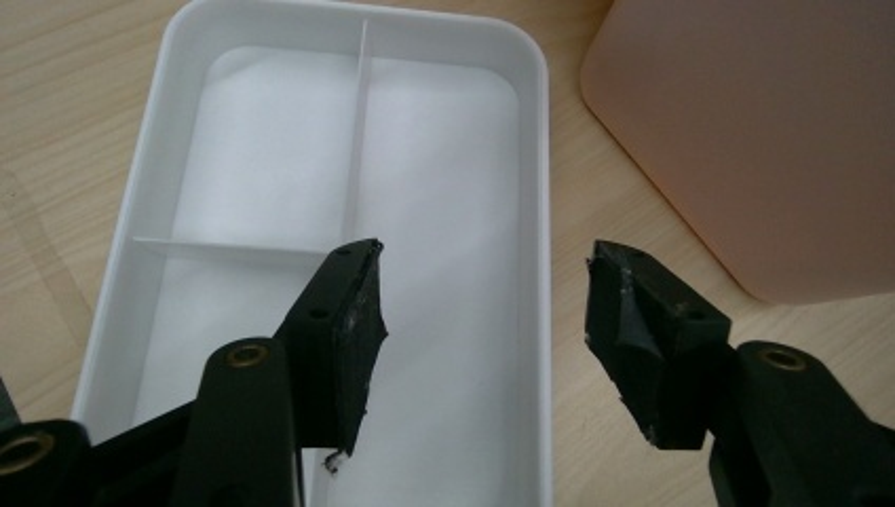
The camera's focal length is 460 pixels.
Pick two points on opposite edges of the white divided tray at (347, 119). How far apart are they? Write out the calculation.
True size ~ 16.0 cm
Edges: (110, 254), (547, 254)
Size in the image = 547 - 110 = 437 px
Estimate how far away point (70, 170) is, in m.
0.197
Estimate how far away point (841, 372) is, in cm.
20.4
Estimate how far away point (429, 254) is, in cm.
20.1
